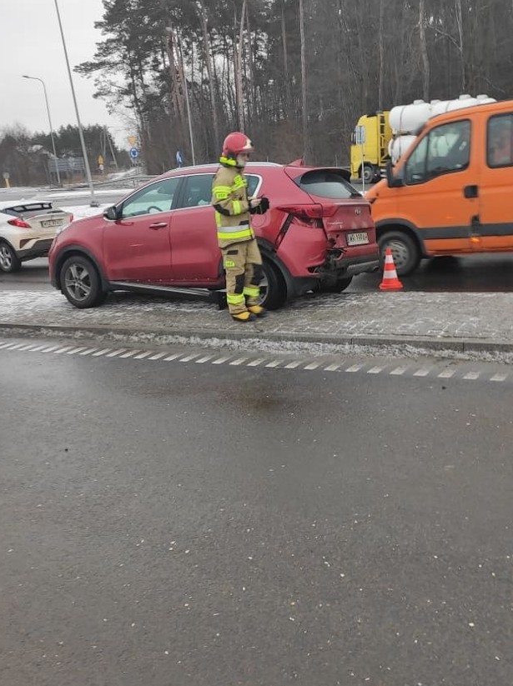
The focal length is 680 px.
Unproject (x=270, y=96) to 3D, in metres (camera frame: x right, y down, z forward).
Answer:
(1.21, -20.25, 56.33)

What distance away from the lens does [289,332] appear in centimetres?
712

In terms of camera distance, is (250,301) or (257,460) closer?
(257,460)

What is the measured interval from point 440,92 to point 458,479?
132 ft

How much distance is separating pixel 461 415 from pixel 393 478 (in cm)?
106

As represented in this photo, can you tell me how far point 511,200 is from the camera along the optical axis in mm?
8566

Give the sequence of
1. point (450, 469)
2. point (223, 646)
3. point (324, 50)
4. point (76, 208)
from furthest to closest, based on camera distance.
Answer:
point (324, 50) > point (76, 208) > point (450, 469) > point (223, 646)

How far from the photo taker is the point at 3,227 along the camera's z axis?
15.4m

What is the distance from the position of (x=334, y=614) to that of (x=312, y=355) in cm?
396

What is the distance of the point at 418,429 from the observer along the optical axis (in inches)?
180

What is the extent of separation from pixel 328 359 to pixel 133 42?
2020 inches

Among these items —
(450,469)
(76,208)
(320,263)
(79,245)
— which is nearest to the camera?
(450,469)

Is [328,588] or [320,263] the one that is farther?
[320,263]

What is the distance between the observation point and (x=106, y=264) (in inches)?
361

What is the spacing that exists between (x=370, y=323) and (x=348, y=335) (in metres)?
0.45

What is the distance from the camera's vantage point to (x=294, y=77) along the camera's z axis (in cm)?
5336

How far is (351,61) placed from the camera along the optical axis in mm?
39490

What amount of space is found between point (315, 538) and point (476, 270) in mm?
7861

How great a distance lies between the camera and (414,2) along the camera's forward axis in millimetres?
37899

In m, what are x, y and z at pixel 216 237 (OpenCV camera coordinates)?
(-0.47, -1.25, 8.10)

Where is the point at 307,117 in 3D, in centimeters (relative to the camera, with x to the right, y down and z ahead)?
(363, -1591, 4832)

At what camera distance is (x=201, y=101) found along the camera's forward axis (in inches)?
2210

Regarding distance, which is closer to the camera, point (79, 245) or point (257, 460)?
point (257, 460)
